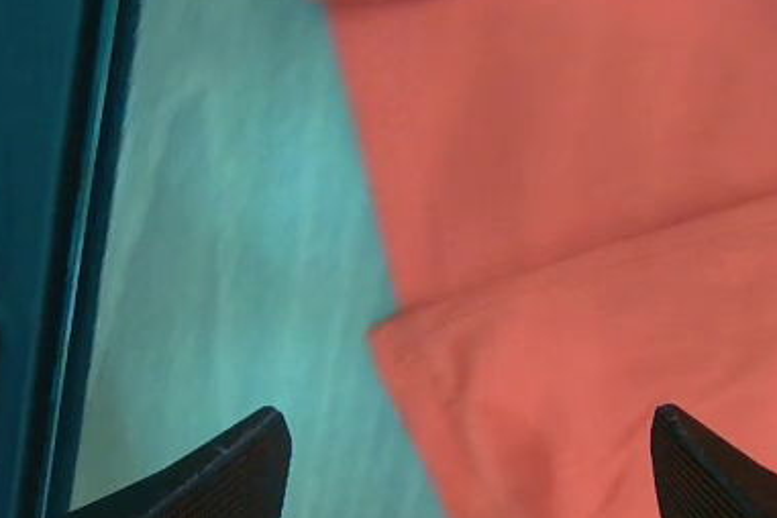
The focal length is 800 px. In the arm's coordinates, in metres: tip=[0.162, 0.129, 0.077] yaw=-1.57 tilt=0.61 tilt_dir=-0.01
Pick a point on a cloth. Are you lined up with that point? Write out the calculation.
Cloth: pixel (751, 121)
Where the gripper would land if lowered vertically: (472, 328)
Error right in the picture: about 0.070 m
Error up in the picture: about 0.053 m
Picture right, in the arm's axes = (cos(yaw), sin(yaw)) = (cos(-1.57), sin(-1.57)) = (0.001, -1.000)
Picture up, in the arm's axes = (-sin(yaw), cos(yaw)) = (1.000, 0.001)
Move = error right * picture right + error up * picture up = 0.070 * (0.001, -1.000) + 0.053 * (1.000, 0.001) = (0.053, -0.070) m
Target = tip + move = (0.162, 0.129) + (0.053, -0.070) = (0.215, 0.059) m
Length of the move = sqrt(0.053^2 + (-0.070)^2) = 0.088 m
Lined up (within 0.02 m)? 0.088 >= 0.02, so no
